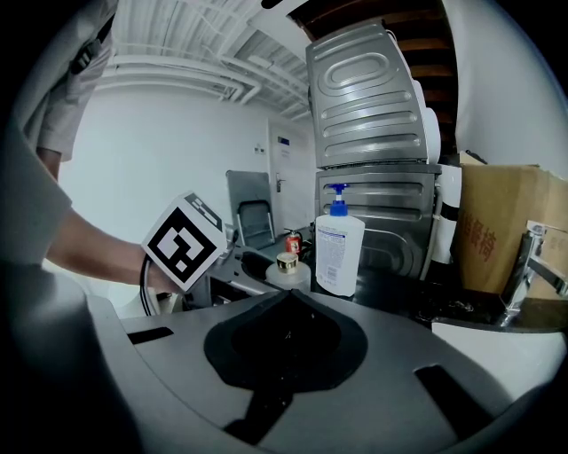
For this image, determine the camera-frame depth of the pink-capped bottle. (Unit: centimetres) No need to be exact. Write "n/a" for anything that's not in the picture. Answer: n/a
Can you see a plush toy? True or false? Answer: false
